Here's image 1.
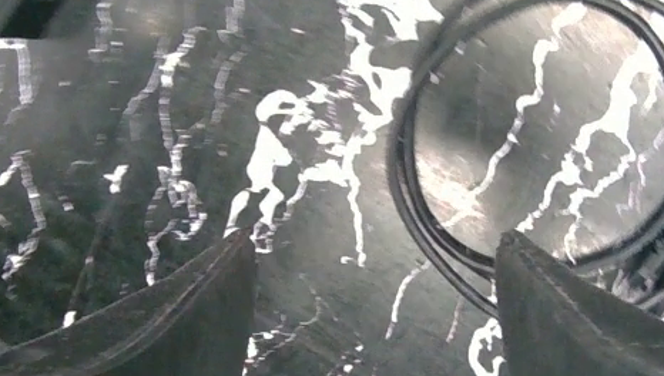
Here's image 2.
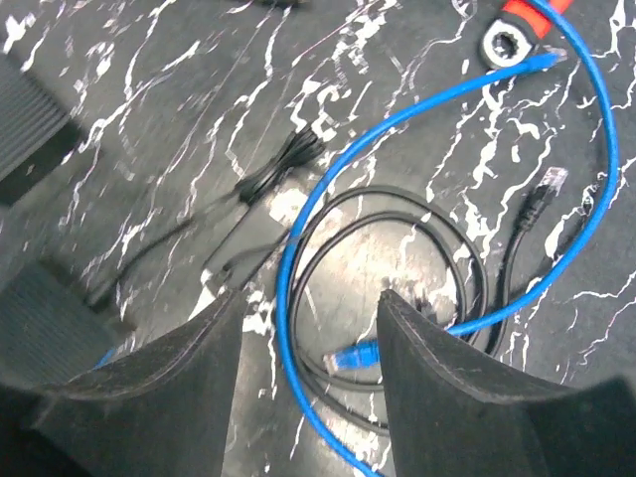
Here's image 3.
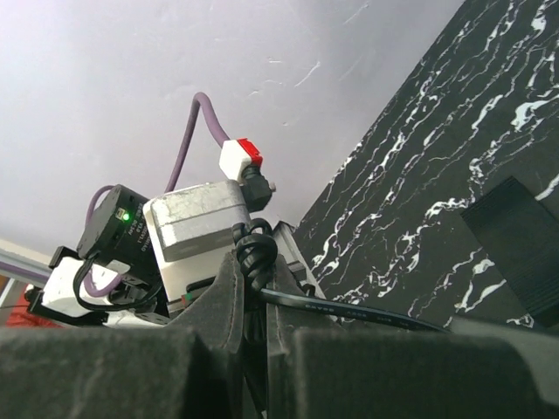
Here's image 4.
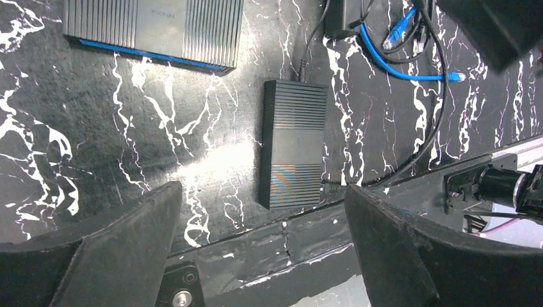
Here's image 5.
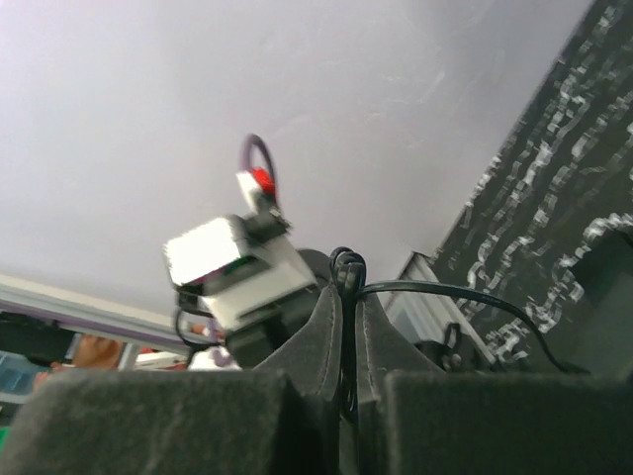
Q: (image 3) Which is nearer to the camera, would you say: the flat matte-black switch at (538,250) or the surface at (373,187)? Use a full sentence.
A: Of the flat matte-black switch at (538,250) and the surface at (373,187), the camera is closer to the flat matte-black switch at (538,250).
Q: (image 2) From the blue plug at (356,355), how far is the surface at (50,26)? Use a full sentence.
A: The Euclidean distance from the blue plug at (356,355) to the surface at (50,26) measures 28.0 centimetres.
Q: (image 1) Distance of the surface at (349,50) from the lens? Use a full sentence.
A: The estimated depth of the surface at (349,50) from the camera is 27.6 centimetres.
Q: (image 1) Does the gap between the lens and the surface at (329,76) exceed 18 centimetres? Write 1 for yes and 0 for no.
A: 1
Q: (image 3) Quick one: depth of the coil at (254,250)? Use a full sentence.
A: The distance between the camera and the coil at (254,250) comes out to 12.2 centimetres.
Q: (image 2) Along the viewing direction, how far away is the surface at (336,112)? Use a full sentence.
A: The surface at (336,112) appears at a camera distance of 28.4 centimetres.
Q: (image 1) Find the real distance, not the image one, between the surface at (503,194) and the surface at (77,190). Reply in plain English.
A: Straight-line distance, the surface at (503,194) to the surface at (77,190): 22.0 centimetres.
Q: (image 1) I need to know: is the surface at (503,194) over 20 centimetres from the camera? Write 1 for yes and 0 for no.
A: 1
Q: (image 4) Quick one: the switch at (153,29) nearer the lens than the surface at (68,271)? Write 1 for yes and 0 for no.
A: 0
